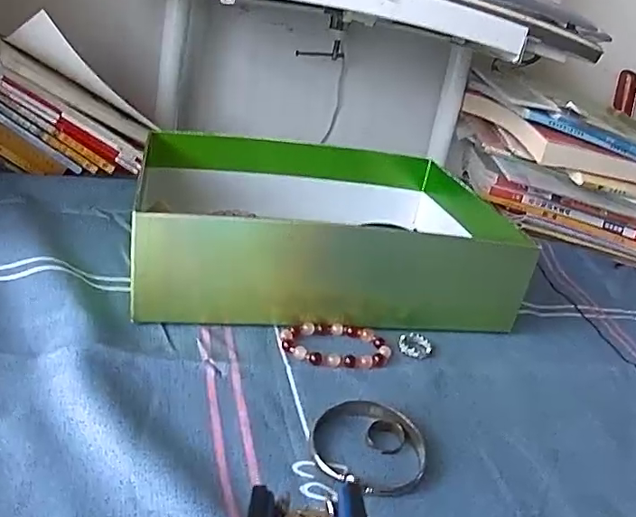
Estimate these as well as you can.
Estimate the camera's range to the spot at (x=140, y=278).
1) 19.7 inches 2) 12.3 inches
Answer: 2
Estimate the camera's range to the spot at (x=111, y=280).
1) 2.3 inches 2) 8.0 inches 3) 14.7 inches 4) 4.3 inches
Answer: 3
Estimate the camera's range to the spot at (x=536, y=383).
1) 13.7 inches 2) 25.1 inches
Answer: 1
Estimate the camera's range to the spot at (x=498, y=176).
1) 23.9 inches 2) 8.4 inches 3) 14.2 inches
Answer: 1
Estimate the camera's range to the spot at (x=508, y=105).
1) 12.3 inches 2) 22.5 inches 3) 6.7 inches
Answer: 2
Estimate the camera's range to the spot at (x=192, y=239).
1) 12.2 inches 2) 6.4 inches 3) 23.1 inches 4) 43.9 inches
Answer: 1
